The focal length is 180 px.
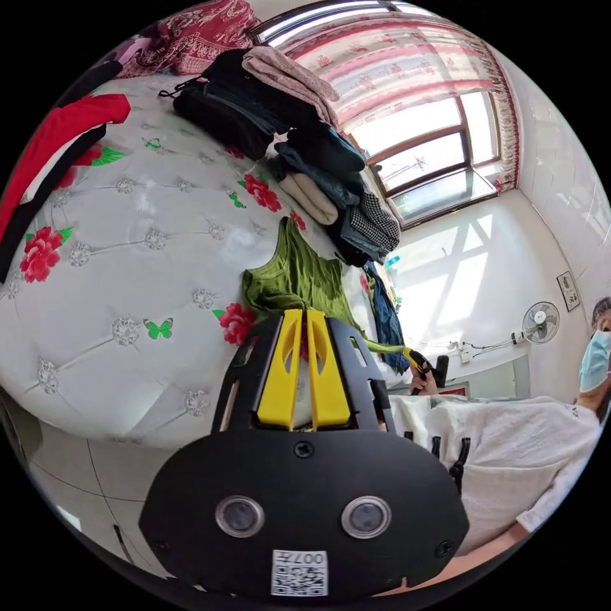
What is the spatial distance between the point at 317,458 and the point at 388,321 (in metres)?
0.99

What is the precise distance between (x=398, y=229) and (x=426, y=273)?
4.979 feet

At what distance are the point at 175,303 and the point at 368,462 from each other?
23.4cm

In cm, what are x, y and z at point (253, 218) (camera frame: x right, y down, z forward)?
(-11.6, -20.3, 35.3)

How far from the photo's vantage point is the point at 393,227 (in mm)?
619

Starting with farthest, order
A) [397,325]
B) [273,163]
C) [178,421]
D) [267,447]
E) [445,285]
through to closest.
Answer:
1. [445,285]
2. [397,325]
3. [273,163]
4. [178,421]
5. [267,447]

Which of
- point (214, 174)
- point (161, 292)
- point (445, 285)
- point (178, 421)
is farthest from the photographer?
point (445, 285)

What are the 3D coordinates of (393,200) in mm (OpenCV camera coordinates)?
(1090, -1387, 1831)

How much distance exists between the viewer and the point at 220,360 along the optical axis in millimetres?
210

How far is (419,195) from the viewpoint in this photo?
1689 millimetres

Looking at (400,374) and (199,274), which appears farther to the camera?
(400,374)

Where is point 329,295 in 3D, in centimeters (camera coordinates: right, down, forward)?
(6.5, -4.5, 50.8)

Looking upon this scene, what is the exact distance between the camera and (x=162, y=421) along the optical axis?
0.409ft

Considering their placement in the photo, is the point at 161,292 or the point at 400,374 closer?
the point at 161,292

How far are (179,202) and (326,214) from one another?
1.634ft

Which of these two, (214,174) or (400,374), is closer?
(214,174)

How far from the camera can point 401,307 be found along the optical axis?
189.8 centimetres

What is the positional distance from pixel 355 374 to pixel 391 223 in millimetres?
716

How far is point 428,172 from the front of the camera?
1.46 metres

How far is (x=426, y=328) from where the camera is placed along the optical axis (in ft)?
5.51

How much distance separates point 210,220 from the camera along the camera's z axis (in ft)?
0.84

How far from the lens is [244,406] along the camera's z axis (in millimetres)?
63

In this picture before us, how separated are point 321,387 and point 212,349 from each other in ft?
0.60
